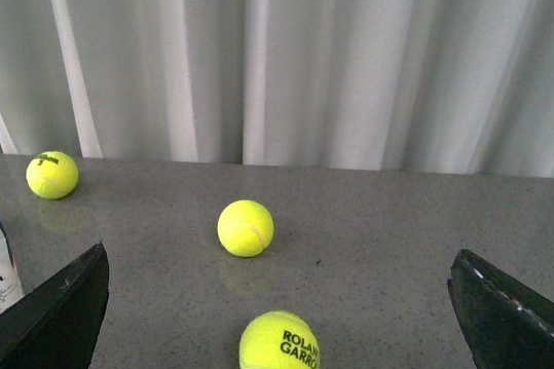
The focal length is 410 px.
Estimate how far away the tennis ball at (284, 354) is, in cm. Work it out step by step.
Physical span ~ 6.5 cm
Endpoints: (239, 354), (319, 354)
Apparent span = 319 - 239 = 80 px
Depth = focal length * physical span / apparent span = 410 * 6.5 / 80 = 33.3 cm
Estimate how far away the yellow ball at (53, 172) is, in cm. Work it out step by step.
Physical span ~ 6.9 cm
Endpoints: (34, 192), (70, 157)
Apparent span = sqrt((70 - 34)**2 + (192 - 157)**2) = 50 px
Depth = focal length * physical span / apparent span = 410 * 6.9 / 50 = 56.6 cm
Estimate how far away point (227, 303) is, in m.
0.436
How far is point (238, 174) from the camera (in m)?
0.667
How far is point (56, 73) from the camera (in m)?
0.665
